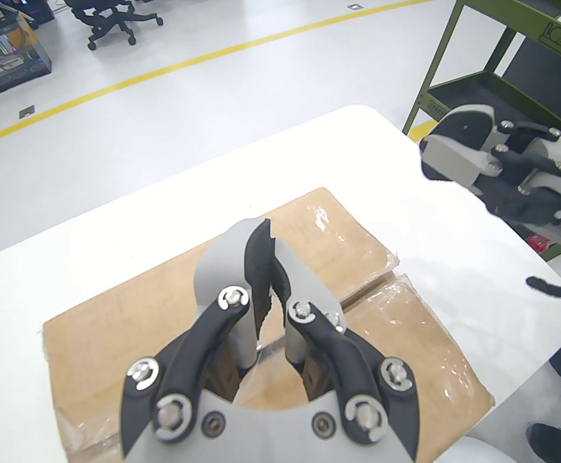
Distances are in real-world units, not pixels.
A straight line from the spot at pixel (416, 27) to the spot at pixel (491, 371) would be 112.0 inches long.
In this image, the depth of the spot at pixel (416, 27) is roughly 87.1 inches.
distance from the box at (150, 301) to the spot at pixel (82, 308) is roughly 2.6 inches
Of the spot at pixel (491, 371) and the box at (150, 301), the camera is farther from the spot at pixel (491, 371).
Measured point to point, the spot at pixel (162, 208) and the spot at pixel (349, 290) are 15.5 inches apart.
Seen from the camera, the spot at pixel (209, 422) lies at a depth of 2.4 inches.
